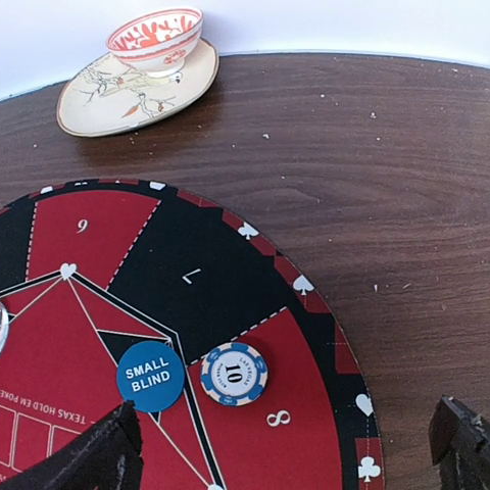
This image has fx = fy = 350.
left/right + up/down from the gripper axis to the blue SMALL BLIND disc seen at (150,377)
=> 8.8 cm left and 7.4 cm down
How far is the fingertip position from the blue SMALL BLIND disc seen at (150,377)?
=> 14.5 cm
